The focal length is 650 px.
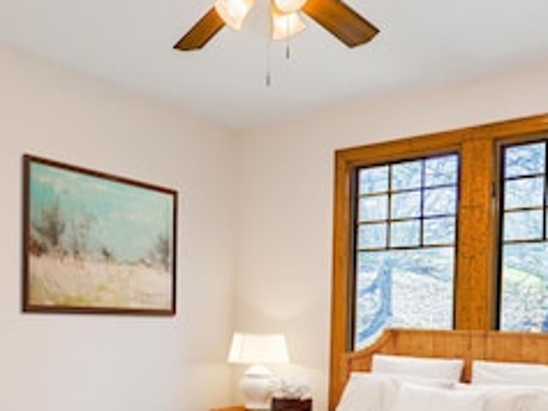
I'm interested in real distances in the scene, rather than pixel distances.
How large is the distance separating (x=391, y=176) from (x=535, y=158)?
0.91m

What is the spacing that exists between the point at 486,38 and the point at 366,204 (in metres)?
1.42

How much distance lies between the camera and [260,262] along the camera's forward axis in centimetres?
506

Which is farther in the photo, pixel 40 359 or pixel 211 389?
pixel 211 389

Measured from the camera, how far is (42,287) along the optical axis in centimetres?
369

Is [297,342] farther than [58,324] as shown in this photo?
Yes

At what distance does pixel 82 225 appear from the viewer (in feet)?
13.0

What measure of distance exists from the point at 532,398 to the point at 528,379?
12.0 inches

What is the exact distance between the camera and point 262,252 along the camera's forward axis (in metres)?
5.06

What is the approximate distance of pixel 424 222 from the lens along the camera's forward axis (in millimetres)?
4478

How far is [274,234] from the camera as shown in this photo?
5.03 meters

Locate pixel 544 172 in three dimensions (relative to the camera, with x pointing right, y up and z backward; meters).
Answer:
(1.57, 0.16, -4.12)

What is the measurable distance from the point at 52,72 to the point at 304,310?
7.71 feet

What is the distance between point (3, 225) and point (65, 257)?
1.48ft

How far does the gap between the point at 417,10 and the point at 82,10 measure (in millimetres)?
1607

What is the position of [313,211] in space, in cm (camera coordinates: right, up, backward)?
(27, -7, -486)

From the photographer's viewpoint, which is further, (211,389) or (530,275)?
(211,389)

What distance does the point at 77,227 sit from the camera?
394cm

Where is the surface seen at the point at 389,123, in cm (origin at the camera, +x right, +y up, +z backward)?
(75, 52, -463)

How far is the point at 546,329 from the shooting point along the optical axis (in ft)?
12.9

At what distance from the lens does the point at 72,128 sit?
4.01 m
